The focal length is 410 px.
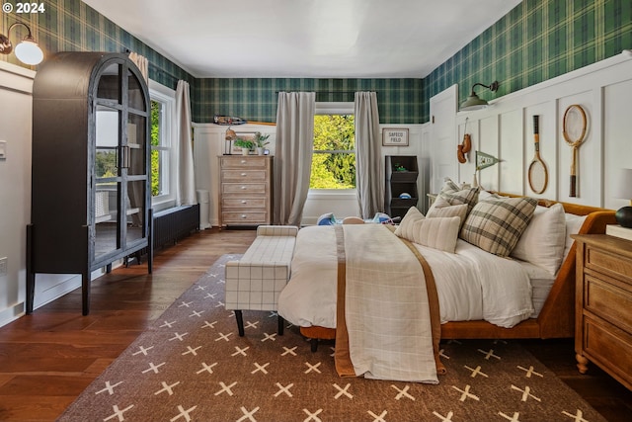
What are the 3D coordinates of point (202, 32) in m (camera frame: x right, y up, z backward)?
(-1.31, 2.08, -4.75)

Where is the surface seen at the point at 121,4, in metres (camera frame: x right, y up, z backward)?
(-1.86, 1.98, -3.92)

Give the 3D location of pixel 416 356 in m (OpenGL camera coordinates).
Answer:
(0.52, -0.75, -2.11)

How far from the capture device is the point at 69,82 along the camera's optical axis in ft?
9.75

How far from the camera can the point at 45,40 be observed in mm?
3246

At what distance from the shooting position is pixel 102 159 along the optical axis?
3.18 meters

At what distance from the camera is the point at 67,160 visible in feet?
9.75

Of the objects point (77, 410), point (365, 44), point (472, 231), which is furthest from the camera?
point (365, 44)

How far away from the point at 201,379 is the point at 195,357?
0.89ft

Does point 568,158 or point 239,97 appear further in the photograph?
point 239,97

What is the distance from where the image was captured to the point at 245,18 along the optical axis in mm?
4309

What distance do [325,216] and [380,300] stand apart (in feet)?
11.2

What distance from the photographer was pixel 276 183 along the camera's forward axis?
277 inches

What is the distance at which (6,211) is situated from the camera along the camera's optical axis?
2850 millimetres

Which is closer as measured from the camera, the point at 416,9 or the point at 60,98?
the point at 60,98

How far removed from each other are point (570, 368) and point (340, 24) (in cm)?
381

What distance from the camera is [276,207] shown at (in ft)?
23.0

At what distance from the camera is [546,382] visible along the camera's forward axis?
6.68 ft

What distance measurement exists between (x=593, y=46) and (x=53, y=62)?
12.8 feet

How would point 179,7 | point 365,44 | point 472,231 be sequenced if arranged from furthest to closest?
point 365,44
point 179,7
point 472,231

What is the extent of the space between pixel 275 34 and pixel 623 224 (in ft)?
13.3

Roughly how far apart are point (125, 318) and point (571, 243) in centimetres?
296
